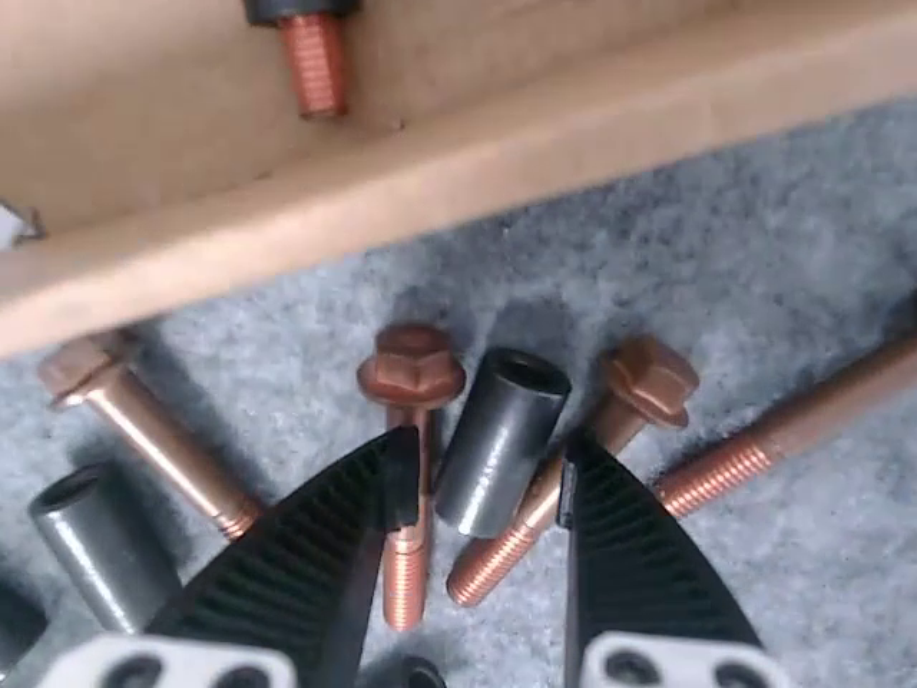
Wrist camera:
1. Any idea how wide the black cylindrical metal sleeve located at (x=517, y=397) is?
1.7 cm.
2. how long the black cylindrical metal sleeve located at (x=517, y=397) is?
3.7 cm.
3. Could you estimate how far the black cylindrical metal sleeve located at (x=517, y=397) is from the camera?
11.7 cm.
